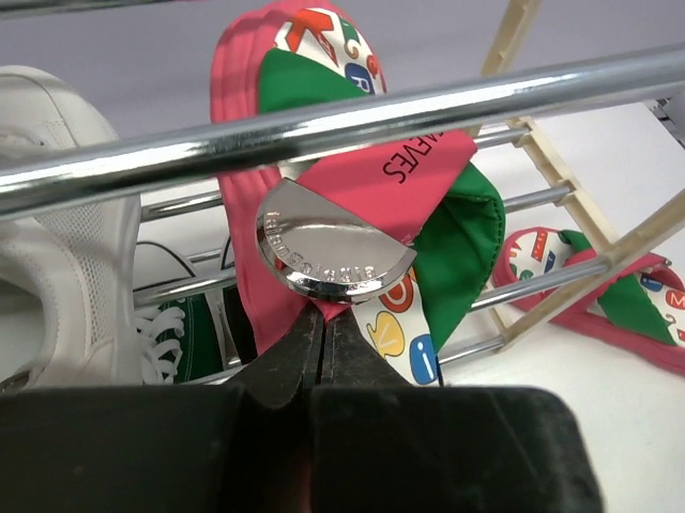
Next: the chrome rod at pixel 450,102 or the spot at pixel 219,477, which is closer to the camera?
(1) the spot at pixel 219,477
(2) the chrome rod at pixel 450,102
(1)
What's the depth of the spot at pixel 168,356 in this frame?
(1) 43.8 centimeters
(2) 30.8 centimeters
(2)
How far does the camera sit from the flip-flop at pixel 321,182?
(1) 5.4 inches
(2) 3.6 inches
(1)
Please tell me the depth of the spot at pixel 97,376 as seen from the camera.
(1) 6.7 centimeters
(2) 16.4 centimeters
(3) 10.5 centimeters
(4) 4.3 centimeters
(2)
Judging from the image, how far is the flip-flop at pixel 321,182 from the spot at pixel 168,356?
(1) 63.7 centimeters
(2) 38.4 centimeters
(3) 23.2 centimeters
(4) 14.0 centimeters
(3)
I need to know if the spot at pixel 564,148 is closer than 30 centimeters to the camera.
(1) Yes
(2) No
(2)
